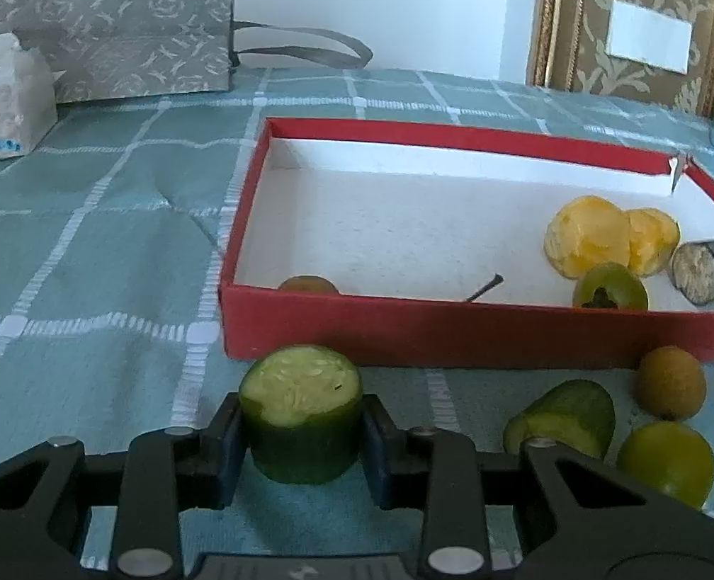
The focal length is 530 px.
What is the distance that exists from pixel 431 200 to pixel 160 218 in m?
0.156

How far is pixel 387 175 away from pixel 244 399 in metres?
0.230

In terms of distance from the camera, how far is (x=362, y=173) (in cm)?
33.4

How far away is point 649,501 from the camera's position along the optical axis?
0.070 metres

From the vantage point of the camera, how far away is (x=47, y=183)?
30.2cm

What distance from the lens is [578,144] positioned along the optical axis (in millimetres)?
342

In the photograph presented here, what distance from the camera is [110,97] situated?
425 mm

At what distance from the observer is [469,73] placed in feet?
2.559

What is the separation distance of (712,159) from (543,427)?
0.530 meters

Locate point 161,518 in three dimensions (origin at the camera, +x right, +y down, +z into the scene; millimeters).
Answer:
(-28, 34, 69)

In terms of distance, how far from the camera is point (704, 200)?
323mm

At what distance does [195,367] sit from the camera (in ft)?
0.614

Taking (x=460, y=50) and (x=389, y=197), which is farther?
(x=460, y=50)

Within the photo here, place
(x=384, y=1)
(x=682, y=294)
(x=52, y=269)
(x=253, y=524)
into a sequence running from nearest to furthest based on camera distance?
(x=253, y=524), (x=52, y=269), (x=682, y=294), (x=384, y=1)

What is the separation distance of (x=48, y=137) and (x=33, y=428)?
319 mm

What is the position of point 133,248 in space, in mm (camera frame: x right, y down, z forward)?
(-110, -21, 246)

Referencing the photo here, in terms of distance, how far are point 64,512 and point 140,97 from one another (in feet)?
1.557

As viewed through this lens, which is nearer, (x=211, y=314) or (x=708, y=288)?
(x=211, y=314)

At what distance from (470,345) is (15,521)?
0.161 meters

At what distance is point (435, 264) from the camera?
254 mm

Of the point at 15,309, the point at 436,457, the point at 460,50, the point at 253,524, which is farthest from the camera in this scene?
the point at 460,50

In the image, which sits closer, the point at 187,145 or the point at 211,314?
the point at 211,314

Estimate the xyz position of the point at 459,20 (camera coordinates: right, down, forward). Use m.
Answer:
(0.165, -0.409, 0.730)
